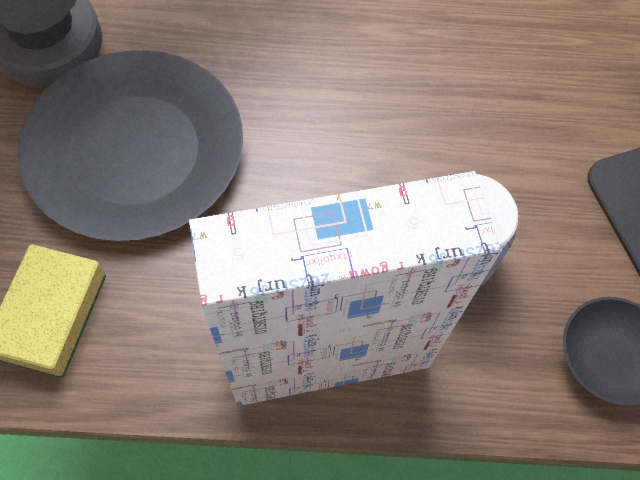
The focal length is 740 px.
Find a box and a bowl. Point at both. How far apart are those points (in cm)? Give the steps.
Box: at (341, 283), depth: about 45.4 cm
Bowl: at (606, 348), depth: about 72.6 cm
Difference across the image: about 28.0 cm
Depth difference = 72.6 - 45.4 = 27.2 cm
Total distance = sqrt(difference across the image^2 + depth difference^2) = sqrt(28.0^2 + 27.2^2) = 39.0 cm
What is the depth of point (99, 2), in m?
0.895
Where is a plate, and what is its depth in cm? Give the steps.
Location: (130, 145)
Edge pixels: (23, 181), (237, 109)
Span in pixels = sqrt((237 - 23)^2 + (181 - 109)^2) = 226 px
True span: about 23.5 cm
Depth = focal length * true span / span in pixels = 740 * 23.5 / 226 = 76.9 cm
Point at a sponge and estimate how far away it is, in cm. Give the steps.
Location: (48, 309)
Edge pixels: (21, 366), (68, 254)
Span in pixels = sqrt((68 - 21)^2 + (366 - 254)^2) = 121 px
True span: about 11.4 cm
Depth = focal length * true span / span in pixels = 740 * 11.4 / 121 = 69.7 cm
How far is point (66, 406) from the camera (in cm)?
69.3
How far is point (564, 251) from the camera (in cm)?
77.3
